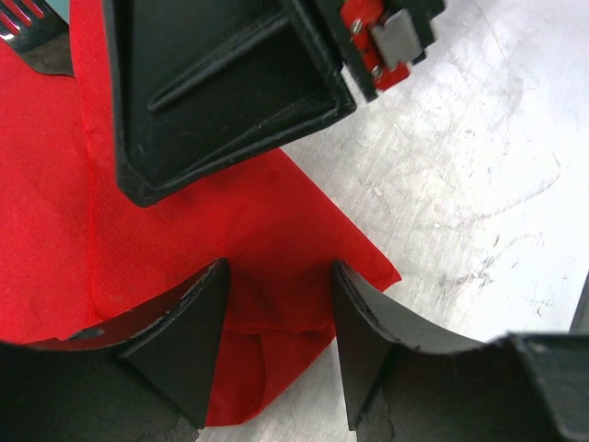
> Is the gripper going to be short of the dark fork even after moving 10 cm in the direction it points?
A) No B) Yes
A)
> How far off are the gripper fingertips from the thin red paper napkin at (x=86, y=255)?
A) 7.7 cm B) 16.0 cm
A)
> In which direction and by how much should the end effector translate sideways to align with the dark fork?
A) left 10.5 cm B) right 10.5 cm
A)
